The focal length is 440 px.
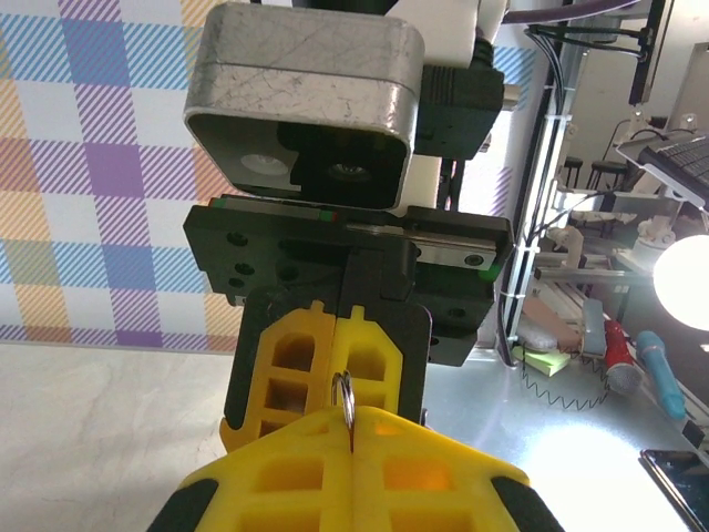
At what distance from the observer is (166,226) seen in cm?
75.9

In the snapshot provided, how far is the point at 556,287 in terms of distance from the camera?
1.114 metres

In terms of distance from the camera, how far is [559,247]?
1212 millimetres

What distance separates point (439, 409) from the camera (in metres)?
0.662

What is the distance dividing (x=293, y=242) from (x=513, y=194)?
67.8cm

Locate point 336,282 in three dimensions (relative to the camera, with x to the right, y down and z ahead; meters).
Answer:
(-0.003, 0.004, 0.124)

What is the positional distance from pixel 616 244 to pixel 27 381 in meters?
1.427

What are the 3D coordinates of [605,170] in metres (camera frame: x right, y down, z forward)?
(2.183, -0.827, 3.661)

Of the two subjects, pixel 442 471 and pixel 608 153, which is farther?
pixel 608 153

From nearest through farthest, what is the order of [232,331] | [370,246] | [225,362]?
[370,246] < [225,362] < [232,331]

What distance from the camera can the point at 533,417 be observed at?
2.152 ft

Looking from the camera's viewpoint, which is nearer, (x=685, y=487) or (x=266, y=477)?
(x=266, y=477)

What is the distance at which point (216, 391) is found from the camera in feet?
2.204

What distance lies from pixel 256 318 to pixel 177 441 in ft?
1.789

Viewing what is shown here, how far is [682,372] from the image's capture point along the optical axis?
81.5cm

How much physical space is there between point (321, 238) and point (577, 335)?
2.792 feet

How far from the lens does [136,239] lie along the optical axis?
768 millimetres

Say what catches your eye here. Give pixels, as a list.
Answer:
- thin split ring (347,402)
